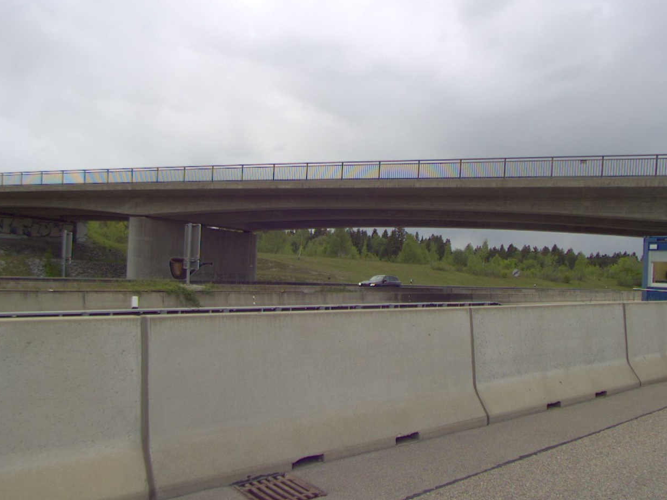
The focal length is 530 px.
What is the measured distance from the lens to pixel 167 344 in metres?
3.62

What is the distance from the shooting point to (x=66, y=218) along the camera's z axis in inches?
2355

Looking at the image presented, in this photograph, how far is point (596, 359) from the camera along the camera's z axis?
285 inches

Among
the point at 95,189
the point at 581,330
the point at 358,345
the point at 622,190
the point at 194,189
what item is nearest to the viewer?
the point at 358,345

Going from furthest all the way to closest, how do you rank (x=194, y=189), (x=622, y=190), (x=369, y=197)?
(x=194, y=189), (x=369, y=197), (x=622, y=190)

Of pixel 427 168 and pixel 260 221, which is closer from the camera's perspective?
pixel 427 168

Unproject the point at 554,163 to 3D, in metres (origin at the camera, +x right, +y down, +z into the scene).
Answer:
(12.34, -4.62, 30.58)

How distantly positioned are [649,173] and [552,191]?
480cm

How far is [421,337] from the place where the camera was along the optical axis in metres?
5.17

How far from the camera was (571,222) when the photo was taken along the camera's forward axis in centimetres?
3662

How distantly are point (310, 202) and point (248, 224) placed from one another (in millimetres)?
14761

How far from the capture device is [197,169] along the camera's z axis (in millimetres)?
38970

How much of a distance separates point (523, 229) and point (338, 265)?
3796 cm

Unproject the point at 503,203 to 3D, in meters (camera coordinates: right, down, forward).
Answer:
(10.40, -2.73, 33.17)

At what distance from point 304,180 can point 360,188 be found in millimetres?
5678

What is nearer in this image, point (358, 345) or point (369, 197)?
point (358, 345)

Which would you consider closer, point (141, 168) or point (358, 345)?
point (358, 345)

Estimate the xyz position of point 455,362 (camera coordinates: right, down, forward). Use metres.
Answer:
(1.24, 1.10, 5.42)

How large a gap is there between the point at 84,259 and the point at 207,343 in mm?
57184

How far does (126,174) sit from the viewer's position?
41.3m

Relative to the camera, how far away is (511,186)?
1225 inches

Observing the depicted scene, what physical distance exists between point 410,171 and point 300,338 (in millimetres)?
29928

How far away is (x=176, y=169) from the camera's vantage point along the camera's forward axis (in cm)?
3956
